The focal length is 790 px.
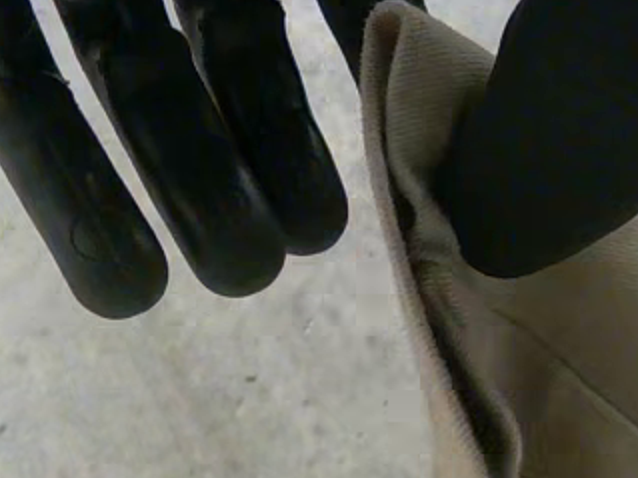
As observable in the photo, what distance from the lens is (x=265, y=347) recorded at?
73.7 centimetres

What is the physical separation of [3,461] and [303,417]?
0.862ft

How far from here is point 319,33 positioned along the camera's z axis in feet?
2.872

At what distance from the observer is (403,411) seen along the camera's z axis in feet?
2.468

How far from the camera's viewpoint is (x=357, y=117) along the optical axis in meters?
0.850

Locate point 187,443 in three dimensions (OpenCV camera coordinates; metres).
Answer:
(-0.117, 0.182, 0.688)

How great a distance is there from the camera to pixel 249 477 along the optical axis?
69.2 centimetres

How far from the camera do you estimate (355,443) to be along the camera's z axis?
0.729 metres

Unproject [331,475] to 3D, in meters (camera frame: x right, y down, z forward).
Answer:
(0.011, 0.219, 0.713)

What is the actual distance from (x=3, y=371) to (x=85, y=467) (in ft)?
0.356

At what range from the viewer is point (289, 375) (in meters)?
0.734

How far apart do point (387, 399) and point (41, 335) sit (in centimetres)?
32.5

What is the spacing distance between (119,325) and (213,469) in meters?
0.155

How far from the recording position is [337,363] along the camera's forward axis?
0.751 m

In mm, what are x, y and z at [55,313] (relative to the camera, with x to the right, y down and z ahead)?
(-234, 66, 695)

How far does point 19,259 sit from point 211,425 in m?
0.227

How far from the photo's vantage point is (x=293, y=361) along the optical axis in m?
0.740
